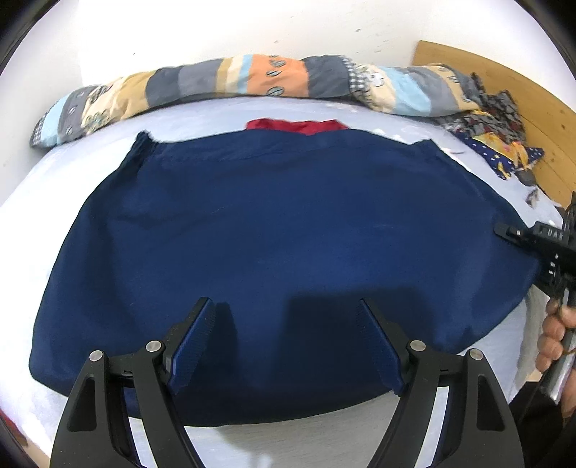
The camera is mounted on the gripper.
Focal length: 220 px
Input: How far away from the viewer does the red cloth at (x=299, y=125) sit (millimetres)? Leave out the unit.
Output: 322
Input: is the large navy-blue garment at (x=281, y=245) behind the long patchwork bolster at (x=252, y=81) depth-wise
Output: No.
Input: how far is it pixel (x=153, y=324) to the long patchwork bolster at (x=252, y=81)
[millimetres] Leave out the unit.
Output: 633
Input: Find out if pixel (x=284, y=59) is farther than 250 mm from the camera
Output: Yes.
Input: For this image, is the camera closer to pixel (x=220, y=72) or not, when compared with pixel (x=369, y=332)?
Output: No.
